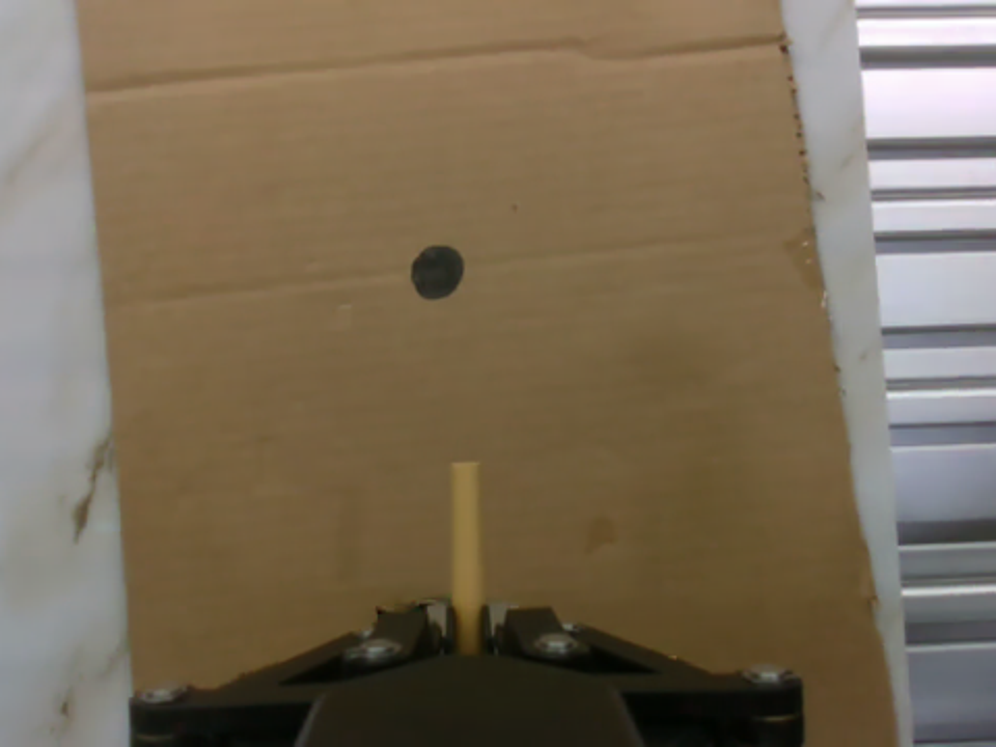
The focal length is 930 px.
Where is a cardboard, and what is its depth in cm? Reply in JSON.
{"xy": [557, 135], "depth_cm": 38.4}
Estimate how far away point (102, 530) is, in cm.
36.9
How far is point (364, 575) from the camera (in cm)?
36.4
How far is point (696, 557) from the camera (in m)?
0.369
